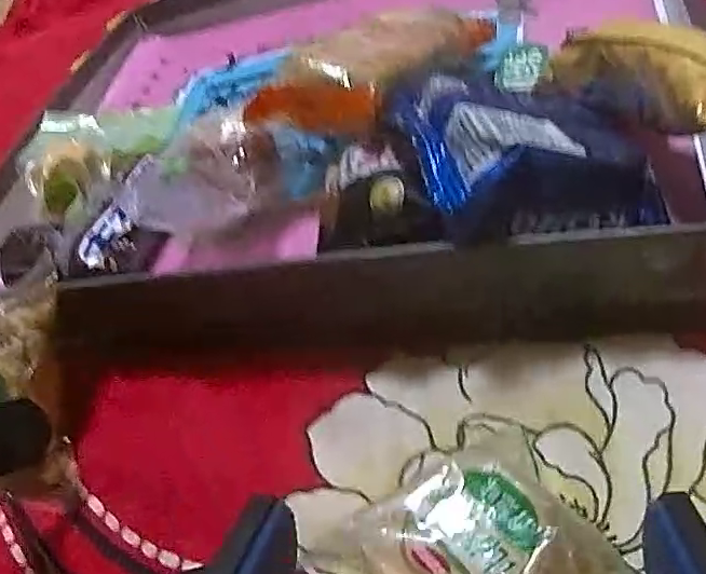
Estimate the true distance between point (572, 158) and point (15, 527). Approx. 19.0 cm.
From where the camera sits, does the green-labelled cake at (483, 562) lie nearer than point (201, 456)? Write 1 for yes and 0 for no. 1
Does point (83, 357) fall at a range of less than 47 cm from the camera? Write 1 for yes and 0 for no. 1
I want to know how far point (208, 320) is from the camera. Approx. 18.9 cm.
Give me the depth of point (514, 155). Approx. 13.7 cm.
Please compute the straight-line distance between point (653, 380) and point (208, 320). Approx. 12.1 cm.
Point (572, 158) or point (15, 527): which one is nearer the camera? Point (572, 158).
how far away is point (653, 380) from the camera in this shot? Approx. 13.9 cm.
